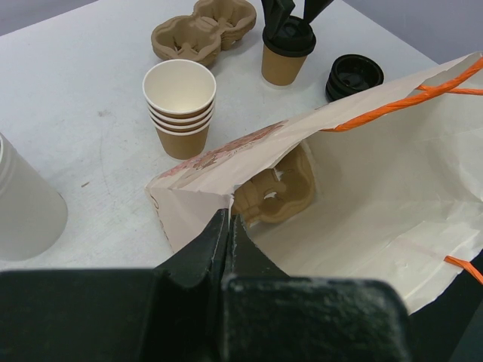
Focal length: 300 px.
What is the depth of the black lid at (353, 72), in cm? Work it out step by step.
Actual size: about 9.2 cm
Edge pixels: (326, 82), (377, 64)
Size in the image = sqrt((377 - 326)^2 + (82 - 64)^2) = 54 px
Distance from the camera = focal length * actual size / size in the image = 300 * 9.2 / 54 = 51.1 cm
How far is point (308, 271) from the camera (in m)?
0.28
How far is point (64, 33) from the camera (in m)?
0.55
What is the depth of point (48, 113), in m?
0.47
